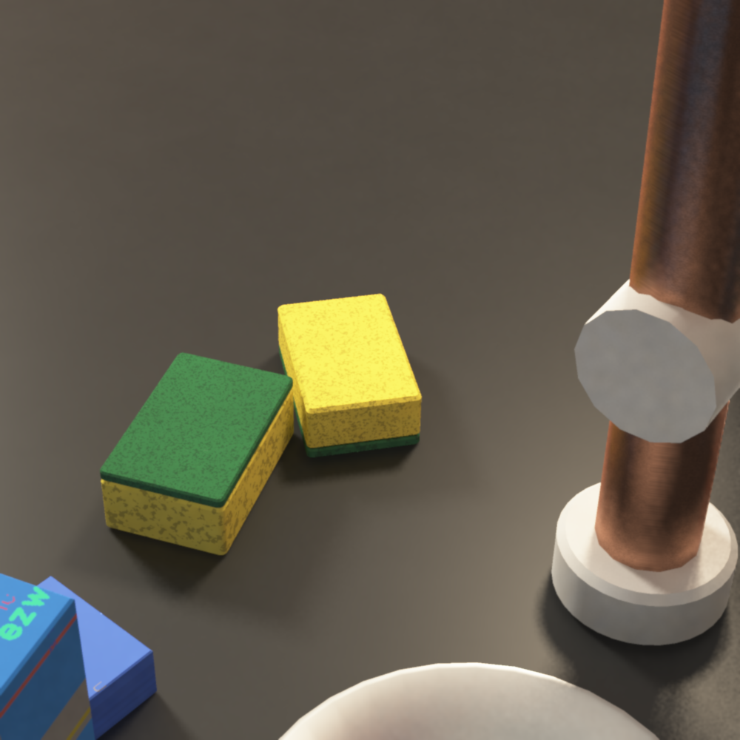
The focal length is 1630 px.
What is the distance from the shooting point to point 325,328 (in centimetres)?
91.5

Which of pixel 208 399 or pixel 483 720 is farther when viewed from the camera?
pixel 208 399

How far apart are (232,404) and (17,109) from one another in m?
0.411

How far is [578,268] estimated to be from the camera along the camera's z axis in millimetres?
1022

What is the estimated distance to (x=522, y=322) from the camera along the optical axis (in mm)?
978

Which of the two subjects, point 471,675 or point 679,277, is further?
point 471,675

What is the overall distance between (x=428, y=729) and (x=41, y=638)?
0.346 meters

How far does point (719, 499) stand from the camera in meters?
0.862

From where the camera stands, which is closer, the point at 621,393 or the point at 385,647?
the point at 621,393

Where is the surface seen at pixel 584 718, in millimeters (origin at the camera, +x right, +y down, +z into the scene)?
(95, 155, 726)

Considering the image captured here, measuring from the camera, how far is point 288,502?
85.5cm

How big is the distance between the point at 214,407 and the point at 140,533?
76mm

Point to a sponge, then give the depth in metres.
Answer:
(348, 376), 0.882 metres

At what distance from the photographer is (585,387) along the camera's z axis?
2.342 feet

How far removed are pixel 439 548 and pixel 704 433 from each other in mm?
169

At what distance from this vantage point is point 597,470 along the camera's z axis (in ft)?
2.879

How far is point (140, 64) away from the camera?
121.7 centimetres

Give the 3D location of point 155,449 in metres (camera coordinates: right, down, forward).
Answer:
(-0.109, 0.040, 0.826)
